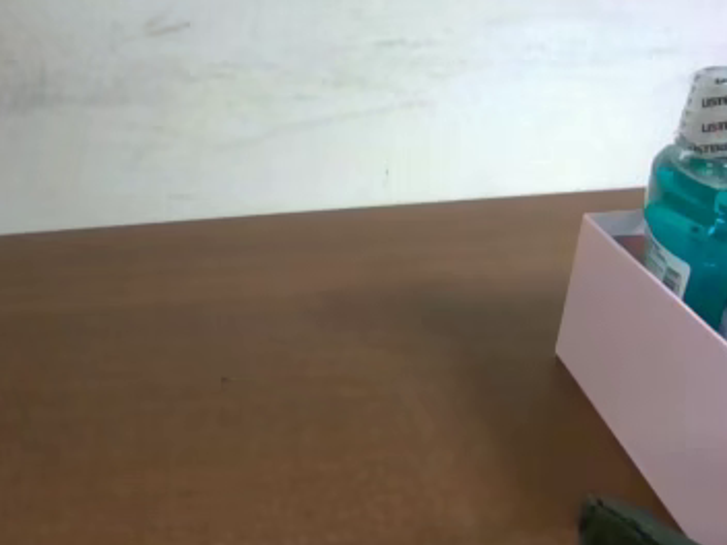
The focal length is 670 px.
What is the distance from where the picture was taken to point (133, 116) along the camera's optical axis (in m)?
0.56

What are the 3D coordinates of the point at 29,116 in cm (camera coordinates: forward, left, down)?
(54.3, 28.6, -13.5)

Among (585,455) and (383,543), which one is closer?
(383,543)

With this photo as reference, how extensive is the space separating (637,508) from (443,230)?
0.31 meters

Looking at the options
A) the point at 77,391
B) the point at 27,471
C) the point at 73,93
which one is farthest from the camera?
the point at 73,93

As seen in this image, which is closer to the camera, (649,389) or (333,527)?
(333,527)

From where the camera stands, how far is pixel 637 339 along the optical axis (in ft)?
1.12

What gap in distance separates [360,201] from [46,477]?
397 mm

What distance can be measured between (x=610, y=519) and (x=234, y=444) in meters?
0.28

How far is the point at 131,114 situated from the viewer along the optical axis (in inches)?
22.10

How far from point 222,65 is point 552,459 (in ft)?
1.32

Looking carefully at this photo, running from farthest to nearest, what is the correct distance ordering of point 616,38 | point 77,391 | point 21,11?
point 616,38
point 21,11
point 77,391

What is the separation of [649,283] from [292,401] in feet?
0.63

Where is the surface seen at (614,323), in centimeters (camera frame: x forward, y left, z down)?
(36.3, -12.5, 2.6)

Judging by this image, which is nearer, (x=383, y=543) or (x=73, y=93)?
(x=383, y=543)

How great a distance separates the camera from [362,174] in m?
0.63

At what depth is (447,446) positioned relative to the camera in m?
0.35

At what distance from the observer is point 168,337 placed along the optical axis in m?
0.44

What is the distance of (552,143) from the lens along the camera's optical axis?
0.65m

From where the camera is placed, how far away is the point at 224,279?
1.674 ft

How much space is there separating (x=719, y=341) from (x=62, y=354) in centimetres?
36.1

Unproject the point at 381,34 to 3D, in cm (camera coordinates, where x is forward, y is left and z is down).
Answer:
(57.4, -1.2, -19.8)

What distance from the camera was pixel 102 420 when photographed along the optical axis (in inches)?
14.25
